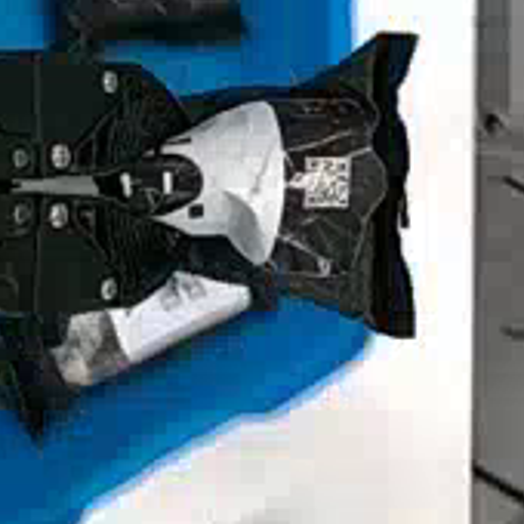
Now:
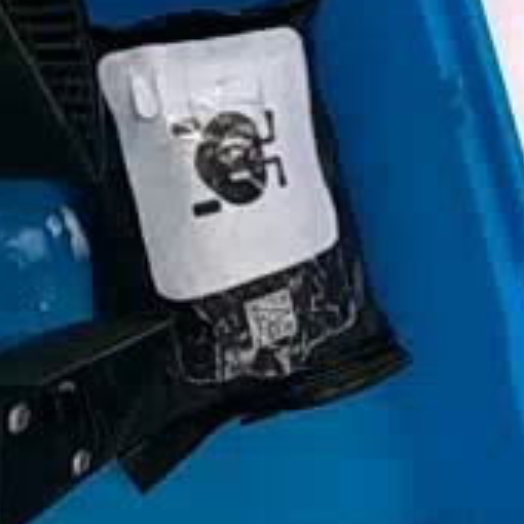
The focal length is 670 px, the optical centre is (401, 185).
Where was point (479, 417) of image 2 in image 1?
[302, 49]
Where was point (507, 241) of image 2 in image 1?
out of view
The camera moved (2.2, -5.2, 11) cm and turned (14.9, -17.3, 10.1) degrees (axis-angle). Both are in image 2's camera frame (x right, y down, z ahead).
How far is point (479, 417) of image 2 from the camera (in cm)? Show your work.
Match in image 1: (302, 49)
Lens distortion: small
Without the rotation = (302, 49) rotated by (-14.9, 17.3, -10.1) degrees = (499, 227)
Disparity in y = 227 − 417 = -190 px
Pixels from centre = 227 − 185 = 42 px
Depth = (focal length × move down − pixels from centre × move ahead) ÷ disparity = (670 × (-5.2) − 42 × 11) ÷ (-190) = (-3484 − 462) ÷ (-190) = -3946 ÷ (-190) = 20.8 cm
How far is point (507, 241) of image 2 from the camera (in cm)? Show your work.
Match in image 1: out of view, so can't triangulate
Depth by eye ≈ 19.0 cm
